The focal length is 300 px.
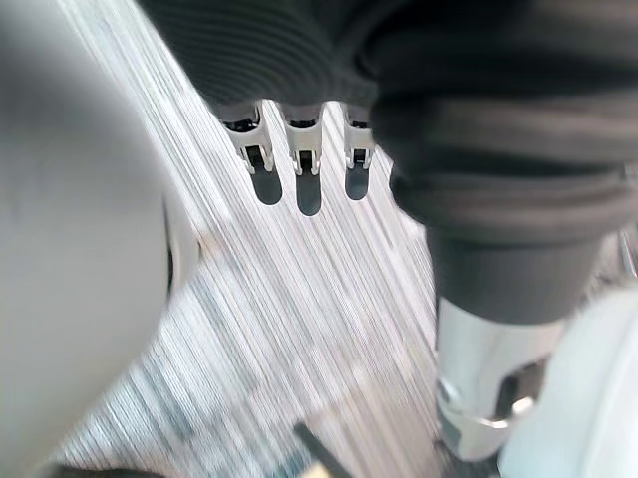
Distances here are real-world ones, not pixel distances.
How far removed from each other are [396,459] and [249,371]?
16.21 inches

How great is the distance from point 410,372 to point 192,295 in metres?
0.530

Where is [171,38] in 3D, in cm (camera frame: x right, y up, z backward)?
(-3.2, 4.3, -6.1)

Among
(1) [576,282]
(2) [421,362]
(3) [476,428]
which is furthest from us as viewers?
(2) [421,362]

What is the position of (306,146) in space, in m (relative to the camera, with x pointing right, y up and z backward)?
(-0.009, 0.046, -0.136)

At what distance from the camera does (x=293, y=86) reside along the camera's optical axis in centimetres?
7.1

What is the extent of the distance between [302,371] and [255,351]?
0.109 m

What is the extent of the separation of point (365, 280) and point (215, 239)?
0.341 m

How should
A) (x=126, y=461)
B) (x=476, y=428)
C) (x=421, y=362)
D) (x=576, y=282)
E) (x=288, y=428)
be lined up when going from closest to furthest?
(x=576, y=282), (x=476, y=428), (x=126, y=461), (x=288, y=428), (x=421, y=362)

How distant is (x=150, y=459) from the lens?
1.593ft

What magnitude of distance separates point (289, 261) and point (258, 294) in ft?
0.299

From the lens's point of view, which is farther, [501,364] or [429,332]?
[429,332]

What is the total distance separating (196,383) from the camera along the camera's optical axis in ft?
1.727

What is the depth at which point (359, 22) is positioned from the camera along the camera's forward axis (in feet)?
0.167

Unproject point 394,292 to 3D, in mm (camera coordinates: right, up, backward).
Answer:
(163, -108, -733)

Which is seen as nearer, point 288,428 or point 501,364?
point 501,364

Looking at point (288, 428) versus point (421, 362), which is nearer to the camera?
point (288, 428)

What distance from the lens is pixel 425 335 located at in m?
0.764

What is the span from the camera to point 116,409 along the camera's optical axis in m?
0.473

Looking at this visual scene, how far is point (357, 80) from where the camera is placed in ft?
0.214

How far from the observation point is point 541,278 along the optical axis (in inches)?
2.13

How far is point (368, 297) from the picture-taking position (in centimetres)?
69.8

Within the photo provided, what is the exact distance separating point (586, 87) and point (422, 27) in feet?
0.083
